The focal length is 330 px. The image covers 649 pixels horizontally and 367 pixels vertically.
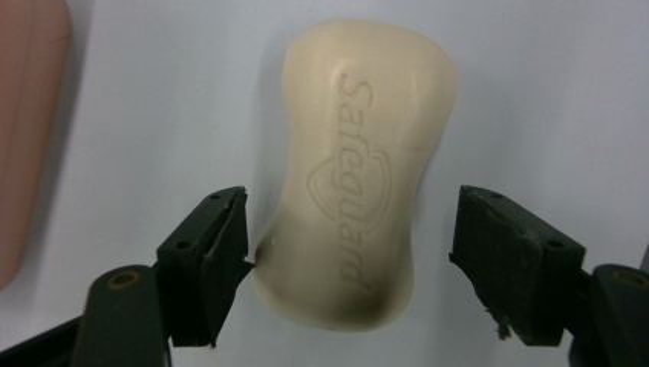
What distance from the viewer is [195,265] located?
6.4 cm

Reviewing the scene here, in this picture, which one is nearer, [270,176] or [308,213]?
[308,213]

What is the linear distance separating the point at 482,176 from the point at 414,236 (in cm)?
3.3

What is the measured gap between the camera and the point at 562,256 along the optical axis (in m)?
0.065

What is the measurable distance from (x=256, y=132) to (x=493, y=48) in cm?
8.8

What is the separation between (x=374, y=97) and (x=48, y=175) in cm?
11.9

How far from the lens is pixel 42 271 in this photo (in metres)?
0.124

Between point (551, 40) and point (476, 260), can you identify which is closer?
point (476, 260)

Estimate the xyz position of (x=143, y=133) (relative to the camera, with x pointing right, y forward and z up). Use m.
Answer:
(-0.065, 0.118, 0.018)

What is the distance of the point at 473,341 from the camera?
0.130m

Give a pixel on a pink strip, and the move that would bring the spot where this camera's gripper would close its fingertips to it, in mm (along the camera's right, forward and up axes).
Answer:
(25, 138), offset (-108, -6, 22)

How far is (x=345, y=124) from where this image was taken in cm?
9.3

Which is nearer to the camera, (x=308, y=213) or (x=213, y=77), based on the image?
(x=308, y=213)

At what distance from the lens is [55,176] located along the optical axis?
0.119 meters

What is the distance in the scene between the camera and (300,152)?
0.267ft

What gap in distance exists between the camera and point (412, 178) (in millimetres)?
89

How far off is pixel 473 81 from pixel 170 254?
0.110m

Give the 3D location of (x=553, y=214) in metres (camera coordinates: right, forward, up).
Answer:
(0.086, 0.124, -0.012)
